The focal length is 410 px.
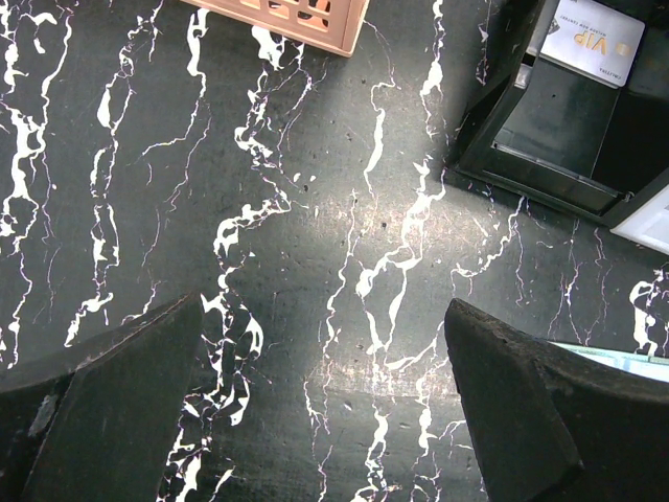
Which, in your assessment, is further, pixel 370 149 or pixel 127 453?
pixel 370 149

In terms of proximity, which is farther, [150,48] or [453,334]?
[150,48]

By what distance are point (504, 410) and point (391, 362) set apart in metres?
0.208

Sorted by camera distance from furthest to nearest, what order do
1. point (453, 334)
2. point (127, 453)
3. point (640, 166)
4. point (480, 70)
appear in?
point (480, 70)
point (640, 166)
point (453, 334)
point (127, 453)

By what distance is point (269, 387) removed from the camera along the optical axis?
29.7 cm

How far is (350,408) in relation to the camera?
0.300m

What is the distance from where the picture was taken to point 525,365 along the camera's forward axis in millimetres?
88

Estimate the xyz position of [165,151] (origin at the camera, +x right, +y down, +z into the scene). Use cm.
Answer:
(-11.7, -7.4, 29.5)

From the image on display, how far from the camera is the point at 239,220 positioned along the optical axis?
0.298 meters

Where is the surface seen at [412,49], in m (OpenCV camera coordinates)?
(0.065, -0.154, 0.308)

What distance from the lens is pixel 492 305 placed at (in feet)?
1.009

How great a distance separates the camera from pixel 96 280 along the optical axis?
0.291m

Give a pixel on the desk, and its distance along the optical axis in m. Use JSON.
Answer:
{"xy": [315, 188], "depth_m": 0.301}

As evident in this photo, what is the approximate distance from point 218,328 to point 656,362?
0.334 meters

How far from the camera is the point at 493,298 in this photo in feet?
1.009

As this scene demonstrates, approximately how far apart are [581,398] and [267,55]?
301mm

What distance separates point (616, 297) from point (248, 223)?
0.287 meters

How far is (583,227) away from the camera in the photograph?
0.313m
